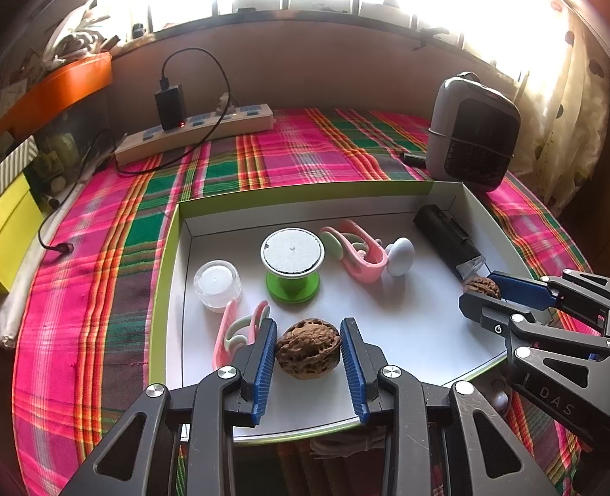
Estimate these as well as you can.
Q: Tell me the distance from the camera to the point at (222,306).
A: 13.1 cm.
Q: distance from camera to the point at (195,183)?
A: 23.0 cm.
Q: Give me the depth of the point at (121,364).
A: 10.8 cm.
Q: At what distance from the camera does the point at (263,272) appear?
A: 15.7 cm.
